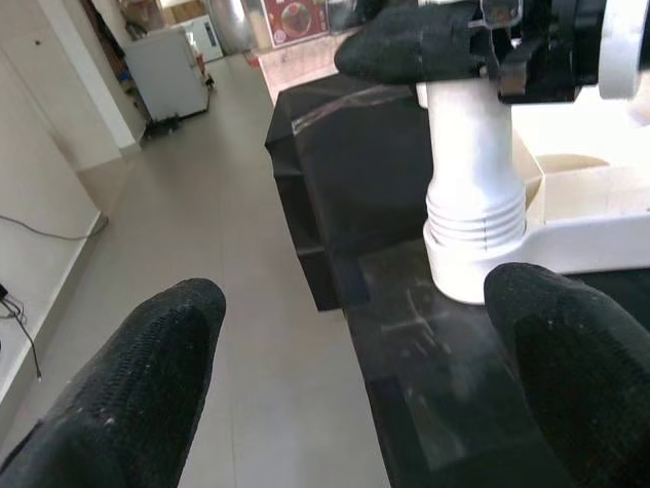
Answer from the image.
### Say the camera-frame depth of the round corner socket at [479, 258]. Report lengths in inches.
Maybe 8.8 in.

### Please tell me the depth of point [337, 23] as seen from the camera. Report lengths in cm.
Estimated at 112.0 cm.

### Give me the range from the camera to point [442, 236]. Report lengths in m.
Maybe 0.228 m.

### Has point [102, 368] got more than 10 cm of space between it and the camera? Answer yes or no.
No

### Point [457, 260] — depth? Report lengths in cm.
22.8 cm or so.

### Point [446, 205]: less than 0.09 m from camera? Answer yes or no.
No

